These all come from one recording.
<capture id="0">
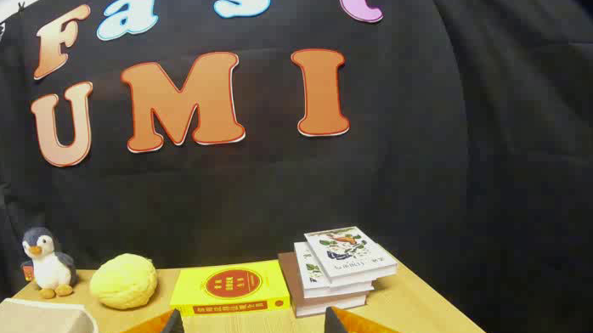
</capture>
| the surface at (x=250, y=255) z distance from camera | 34 inches |
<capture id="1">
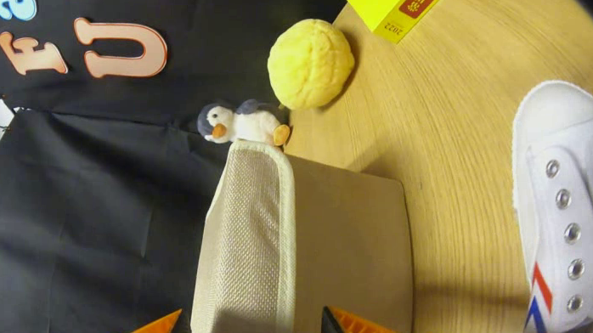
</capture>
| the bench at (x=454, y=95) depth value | 9 inches |
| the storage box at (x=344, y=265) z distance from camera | 8 inches |
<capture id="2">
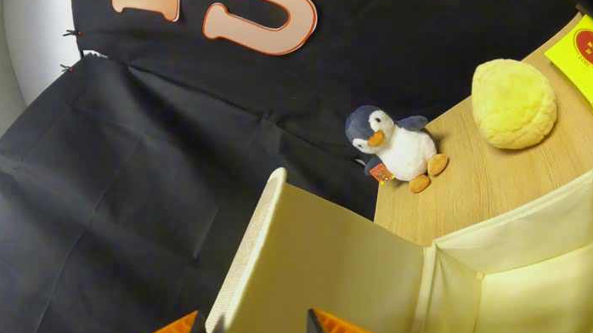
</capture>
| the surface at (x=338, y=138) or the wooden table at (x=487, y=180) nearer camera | the wooden table at (x=487, y=180) |
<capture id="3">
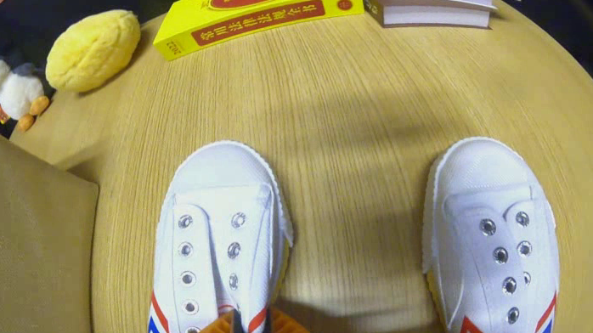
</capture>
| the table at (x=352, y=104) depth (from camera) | 9 inches |
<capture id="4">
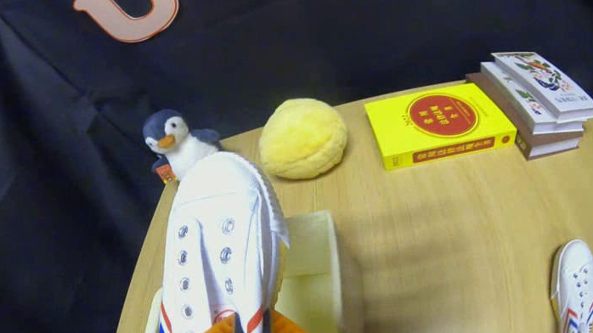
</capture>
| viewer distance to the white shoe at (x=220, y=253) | 5 inches |
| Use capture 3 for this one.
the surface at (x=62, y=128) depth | 14 inches |
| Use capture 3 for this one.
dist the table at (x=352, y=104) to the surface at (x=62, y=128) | 18 inches |
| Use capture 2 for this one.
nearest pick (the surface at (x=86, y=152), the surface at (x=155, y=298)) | the surface at (x=155, y=298) |
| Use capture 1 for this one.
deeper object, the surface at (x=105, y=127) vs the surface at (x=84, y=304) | the surface at (x=105, y=127) |
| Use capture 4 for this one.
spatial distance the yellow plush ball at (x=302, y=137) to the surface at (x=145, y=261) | 18 inches |
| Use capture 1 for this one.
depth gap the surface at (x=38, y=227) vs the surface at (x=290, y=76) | 15 inches |
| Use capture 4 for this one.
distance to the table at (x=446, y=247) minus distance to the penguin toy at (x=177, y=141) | -8 inches |
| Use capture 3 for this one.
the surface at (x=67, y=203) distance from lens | 8 inches |
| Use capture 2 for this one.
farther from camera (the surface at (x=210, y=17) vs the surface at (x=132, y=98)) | the surface at (x=132, y=98) |
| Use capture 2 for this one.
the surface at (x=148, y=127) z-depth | 38 inches |
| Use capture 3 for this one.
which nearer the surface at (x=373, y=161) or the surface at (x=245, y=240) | the surface at (x=245, y=240) |
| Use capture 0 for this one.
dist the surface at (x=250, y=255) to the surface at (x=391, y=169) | 23 inches |
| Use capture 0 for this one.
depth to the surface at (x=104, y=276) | 19 inches |
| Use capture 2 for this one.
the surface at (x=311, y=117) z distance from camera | 39 inches |
